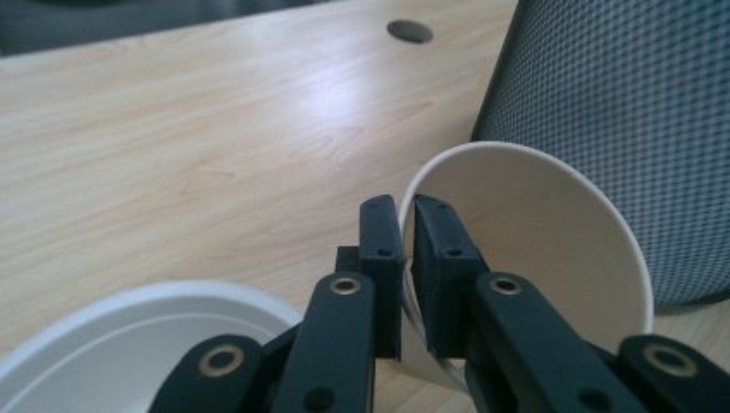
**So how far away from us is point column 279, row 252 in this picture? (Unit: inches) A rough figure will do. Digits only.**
8

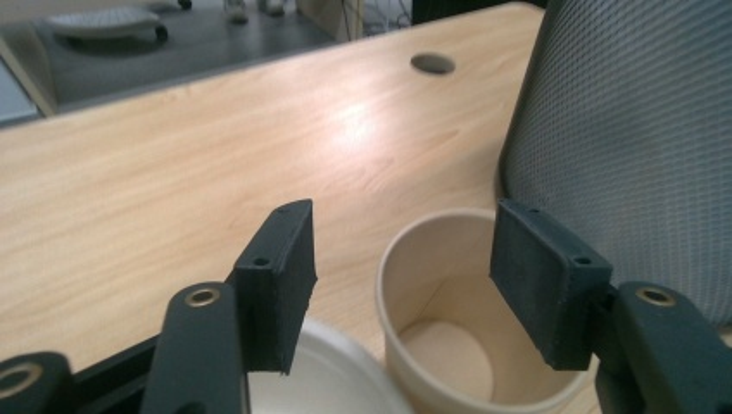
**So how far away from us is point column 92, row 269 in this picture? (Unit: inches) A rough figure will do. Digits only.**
9

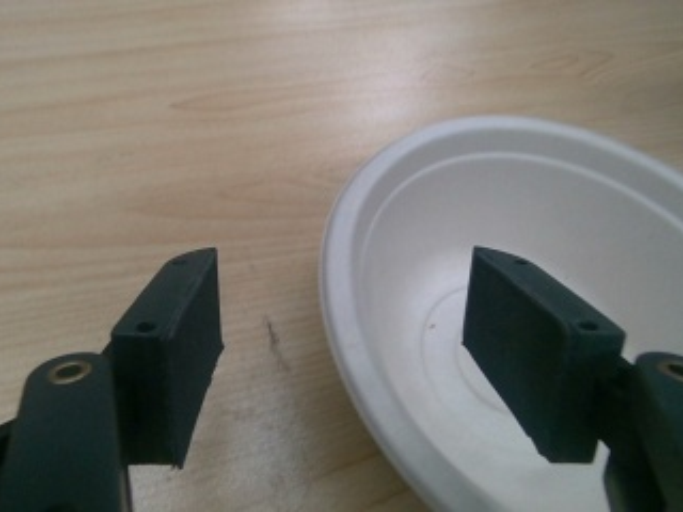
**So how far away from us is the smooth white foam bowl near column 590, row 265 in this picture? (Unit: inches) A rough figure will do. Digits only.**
7

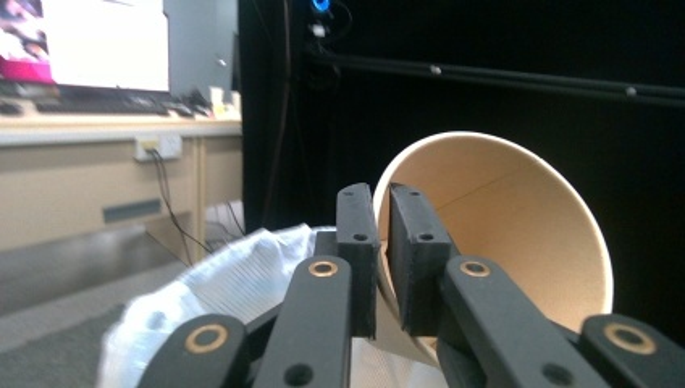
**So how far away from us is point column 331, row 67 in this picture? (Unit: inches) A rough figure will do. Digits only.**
54

